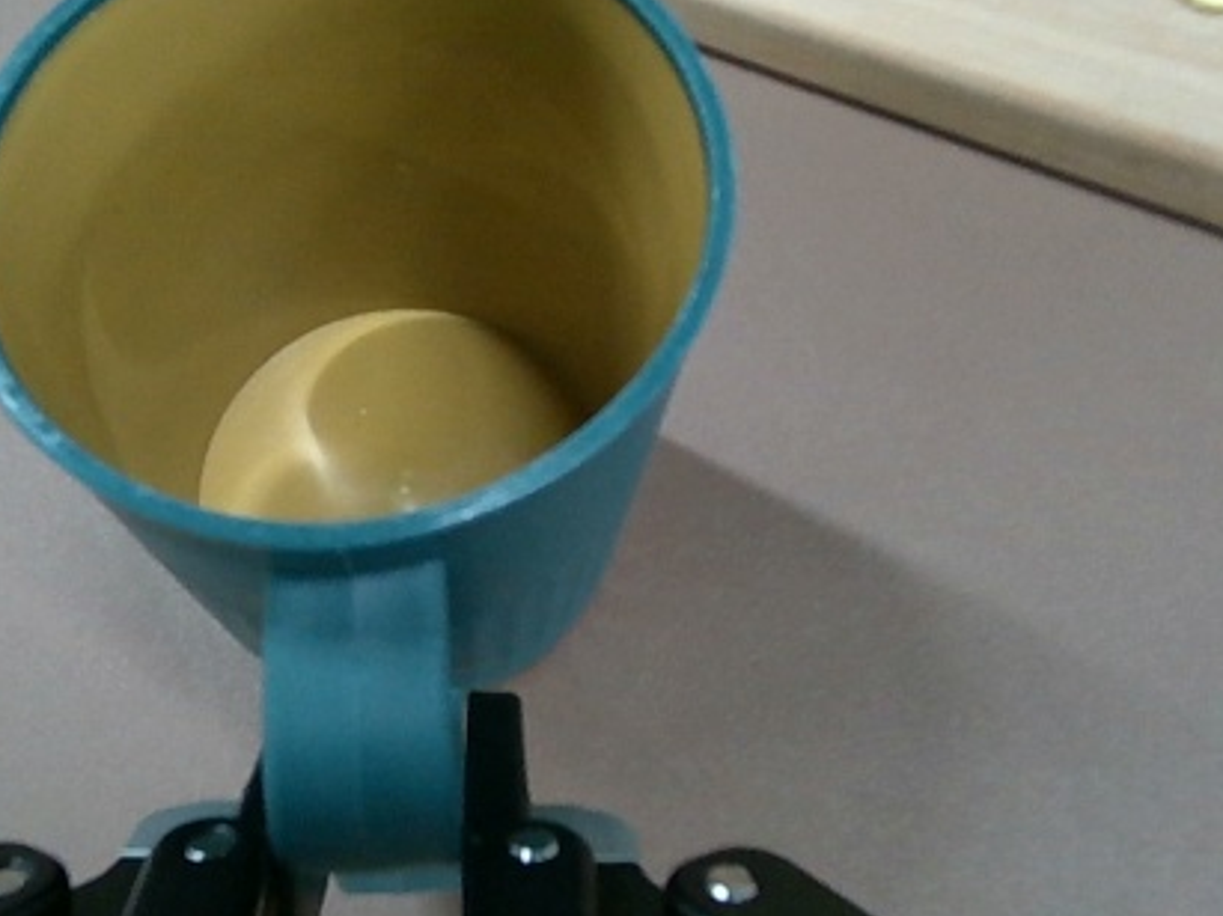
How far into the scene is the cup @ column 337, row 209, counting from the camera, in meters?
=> 0.174 m.
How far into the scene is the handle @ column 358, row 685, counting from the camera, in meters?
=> 0.103 m.
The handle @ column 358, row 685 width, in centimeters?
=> 1.8 cm.
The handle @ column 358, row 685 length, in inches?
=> 1.1 in.
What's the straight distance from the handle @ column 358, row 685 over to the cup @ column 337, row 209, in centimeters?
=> 8.8 cm.
